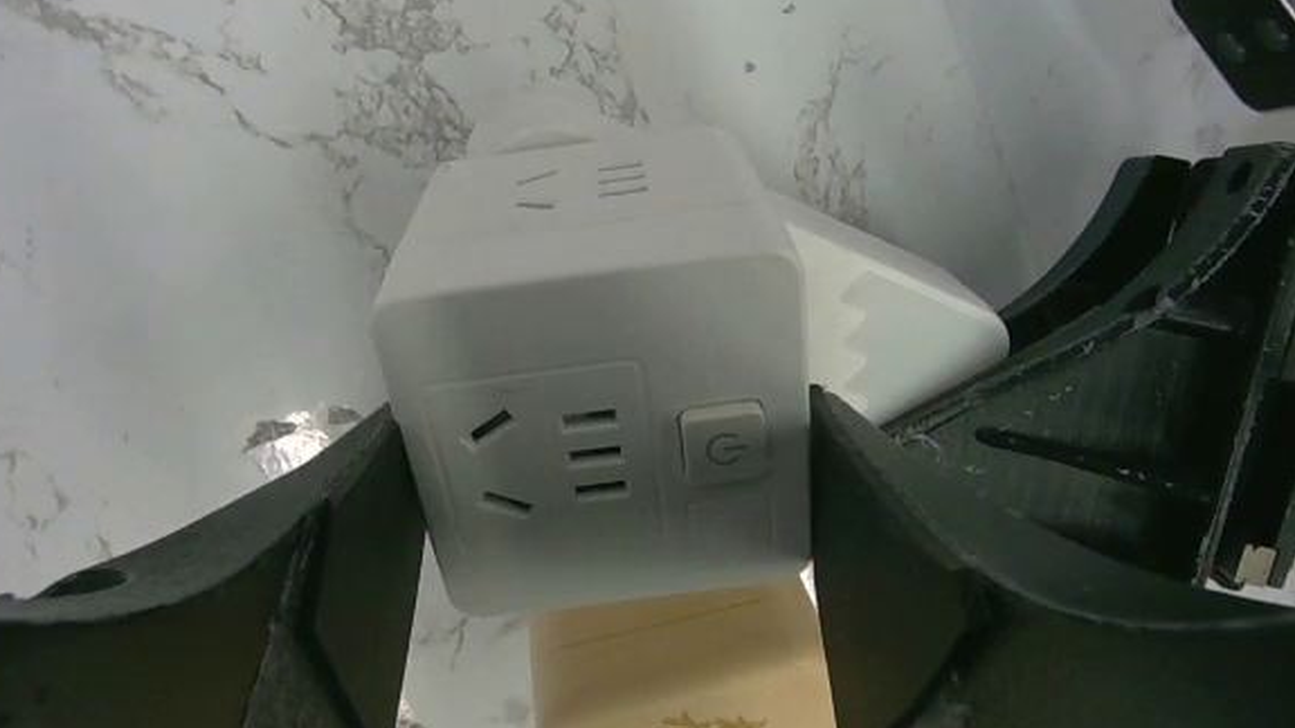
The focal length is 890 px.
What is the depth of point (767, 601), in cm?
17.2
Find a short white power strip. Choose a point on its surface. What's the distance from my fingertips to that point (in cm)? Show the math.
Where the fingertips would meet: at (619, 417), depth ≈ 14.9 cm
Short white power strip: at (608, 326), depth ≈ 12.1 cm
Ahead = object depth - fingertip depth = 12.1 - 14.9 = -2.8 cm
Right of the fingertips ≈ -0.1 cm
Down from the fingertips ≈ -1.6 cm
Distance = sqrt(ahead^2 + right^2 + down^2) = sqrt((-2.8)^2 + (-0.1)^2 + (-1.6)^2) = 3.2 cm
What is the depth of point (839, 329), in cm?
20.9
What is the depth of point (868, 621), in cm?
10.8
